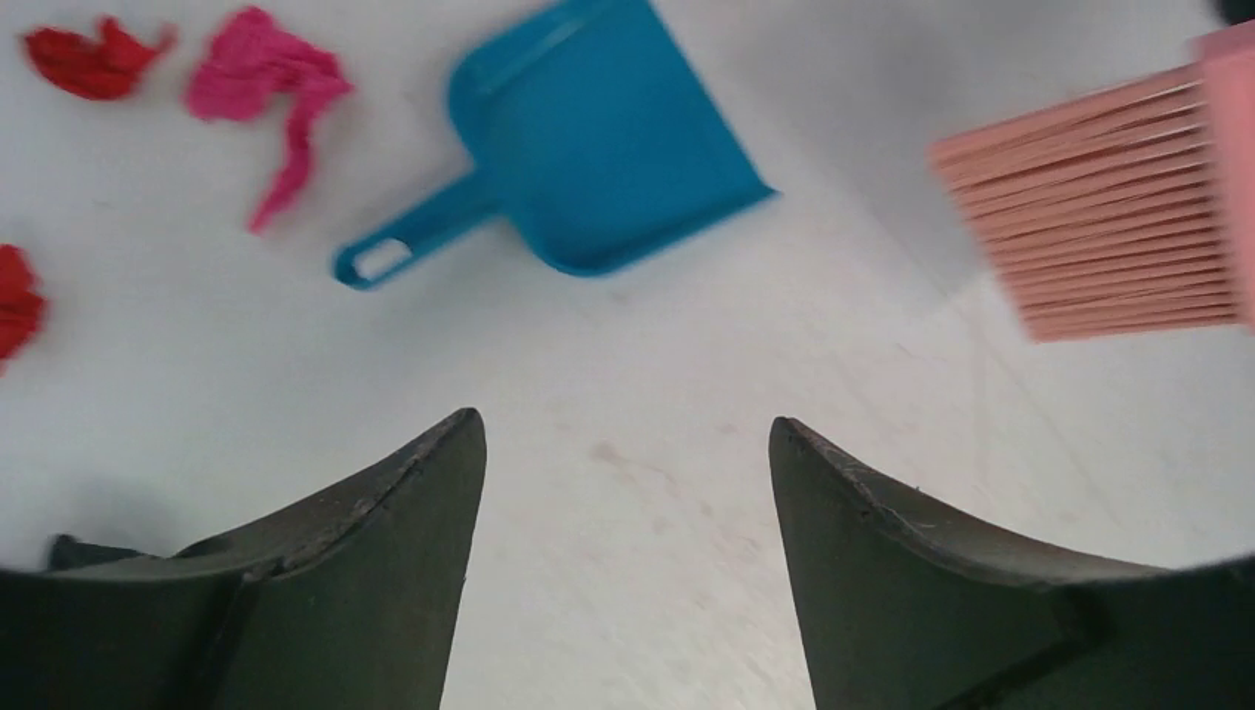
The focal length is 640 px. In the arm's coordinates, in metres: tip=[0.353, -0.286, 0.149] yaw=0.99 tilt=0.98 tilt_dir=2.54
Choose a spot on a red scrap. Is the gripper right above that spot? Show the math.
Red scrap: pixel (93, 70)
Spot straight below the gripper: (619, 426)
Offset right in the image: about -0.229 m
Offset up in the image: about 0.155 m
Image right, in the arm's axes = (cos(yaw), sin(yaw)) = (cos(0.99), sin(0.99)) = (0.549, 0.836)
Image up, in the arm's axes = (-sin(yaw), cos(yaw)) = (-0.836, 0.549)
Move = offset right * image right + offset up * image up = -0.229 * (0.549, 0.836) + 0.155 * (-0.836, 0.549) = (-0.255, -0.106) m
Goal = tip + move = (0.353, -0.286) + (-0.255, -0.106) = (0.098, -0.392) m
Distance to move = sqrt((-0.255)^2 + (-0.106)^2) = 0.276 m
Lined up (within 0.02 m)? 0.276 >= 0.02, so no
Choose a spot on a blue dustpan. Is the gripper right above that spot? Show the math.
Blue dustpan: pixel (611, 163)
Spot straight below the gripper: (619, 426)
Offset right in the image: about -0.003 m
Offset up in the image: about 0.120 m
Image right, in the arm's axes = (cos(yaw), sin(yaw)) = (cos(0.99), sin(0.99)) = (0.549, 0.836)
Image up, in the arm's axes = (-sin(yaw), cos(yaw)) = (-0.836, 0.549)
Move = offset right * image right + offset up * image up = -0.003 * (0.549, 0.836) + 0.120 * (-0.836, 0.549) = (-0.102, 0.063) m
Goal = tip + move = (0.353, -0.286) + (-0.102, 0.063) = (0.251, -0.223) m
Distance to move = sqrt((-0.102)^2 + 0.063^2) = 0.120 m
Lined up (within 0.02 m)? 0.120 >= 0.02, so no
